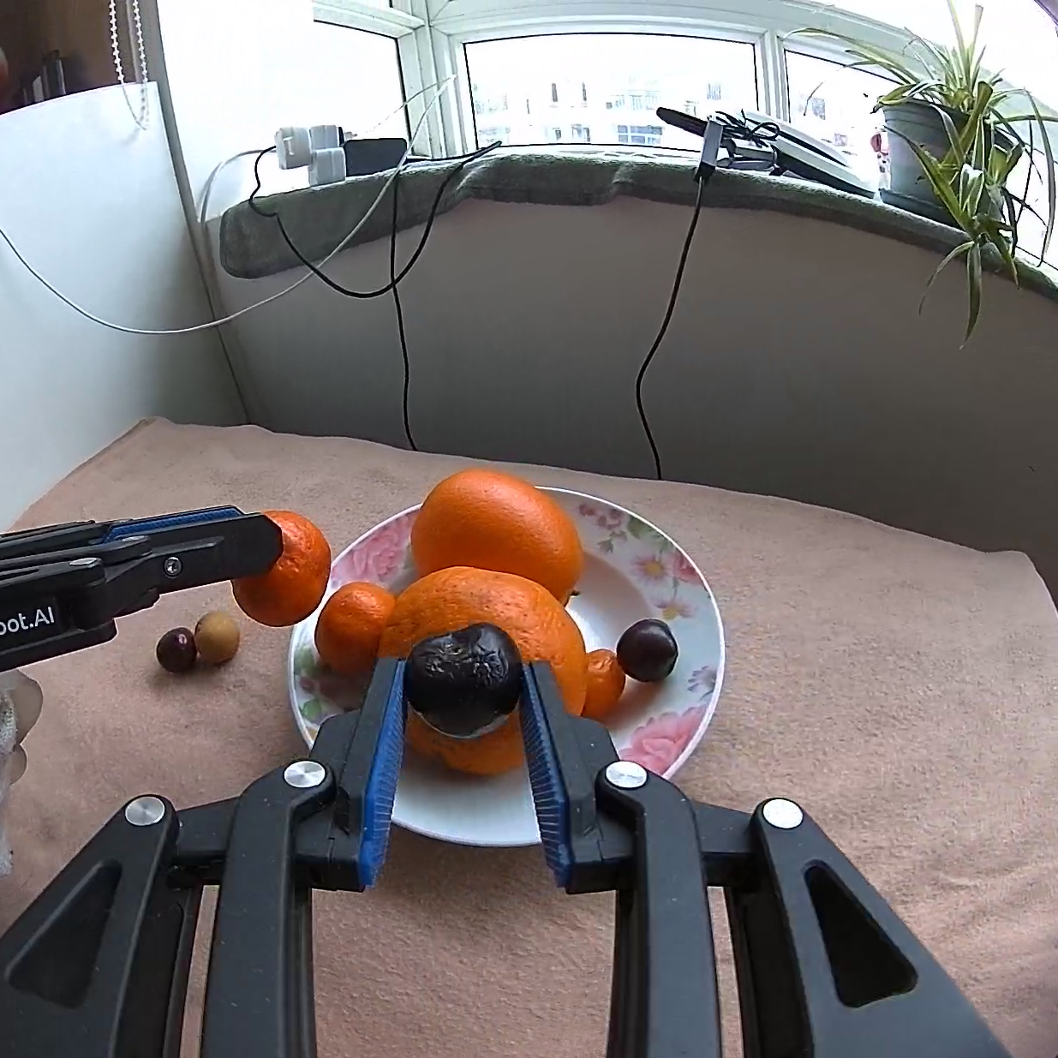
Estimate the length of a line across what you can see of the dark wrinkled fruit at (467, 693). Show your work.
Physical span ≈ 2.4 cm
Edge pixels: (451, 633), (479, 735)
Apparent span = √((479 - 451)² + (735 - 633)²) = 106 px
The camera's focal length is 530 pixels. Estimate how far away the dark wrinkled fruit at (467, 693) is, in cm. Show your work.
Depth = focal length × physical span / apparent span = 530 × 2.4 / 106 = 12.0 cm
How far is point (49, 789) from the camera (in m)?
0.189
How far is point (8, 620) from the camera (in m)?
0.079
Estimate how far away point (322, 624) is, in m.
0.201
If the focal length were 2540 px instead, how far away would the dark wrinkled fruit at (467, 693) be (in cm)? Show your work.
Depth = focal length × physical span / apparent span = 2540 × 2.4 / 106 = 57.5 cm
